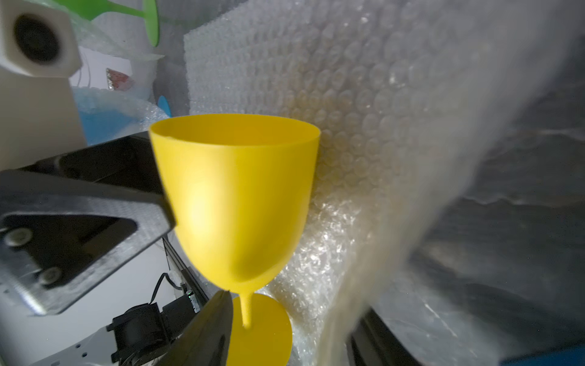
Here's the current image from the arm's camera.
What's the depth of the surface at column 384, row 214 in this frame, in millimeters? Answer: 106 millimeters
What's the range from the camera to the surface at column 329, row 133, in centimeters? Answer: 11.7 centimeters
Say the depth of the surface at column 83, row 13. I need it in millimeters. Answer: 243 millimeters
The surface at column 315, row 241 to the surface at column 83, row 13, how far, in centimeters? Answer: 37.3 centimeters
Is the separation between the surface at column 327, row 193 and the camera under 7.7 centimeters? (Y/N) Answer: N
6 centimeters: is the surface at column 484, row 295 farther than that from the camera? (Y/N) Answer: Y
